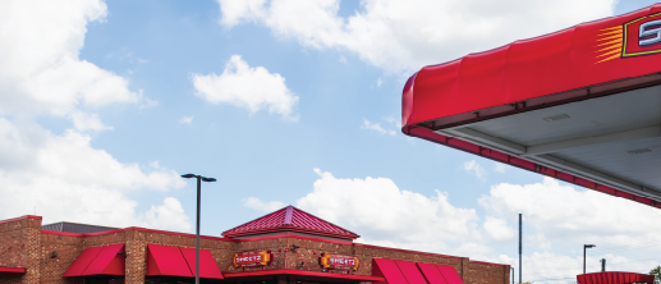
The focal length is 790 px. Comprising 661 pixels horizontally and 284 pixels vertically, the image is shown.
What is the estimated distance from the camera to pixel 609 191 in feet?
84.0

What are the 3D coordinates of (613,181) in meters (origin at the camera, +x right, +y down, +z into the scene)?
(8.77, 1.20, 24.08)

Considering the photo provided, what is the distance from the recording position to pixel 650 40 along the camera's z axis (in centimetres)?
1382

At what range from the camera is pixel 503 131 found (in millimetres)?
18394

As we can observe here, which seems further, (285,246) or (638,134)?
(285,246)

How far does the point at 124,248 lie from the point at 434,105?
2357 centimetres

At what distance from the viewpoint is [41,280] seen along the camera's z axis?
37107mm

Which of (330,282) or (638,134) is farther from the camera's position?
(330,282)

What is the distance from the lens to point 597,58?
1453 cm

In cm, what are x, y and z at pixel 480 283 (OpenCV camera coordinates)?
(969, 915, 5065)

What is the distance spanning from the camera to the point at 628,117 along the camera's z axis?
16722mm

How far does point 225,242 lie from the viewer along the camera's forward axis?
131ft

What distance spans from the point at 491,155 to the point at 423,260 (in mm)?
26960

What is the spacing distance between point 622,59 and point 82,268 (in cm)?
2941

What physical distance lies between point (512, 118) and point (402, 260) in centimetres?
2835

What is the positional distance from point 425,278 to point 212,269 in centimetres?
1308

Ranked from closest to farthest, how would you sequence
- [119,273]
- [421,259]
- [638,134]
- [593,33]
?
[593,33] → [638,134] → [119,273] → [421,259]

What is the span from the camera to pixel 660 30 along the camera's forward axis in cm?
1367

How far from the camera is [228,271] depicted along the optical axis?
39700 mm

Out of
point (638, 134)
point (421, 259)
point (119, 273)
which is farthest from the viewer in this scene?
point (421, 259)

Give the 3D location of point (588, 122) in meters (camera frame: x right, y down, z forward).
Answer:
(5.75, -0.45, 17.33)

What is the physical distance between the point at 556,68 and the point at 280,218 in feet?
89.3
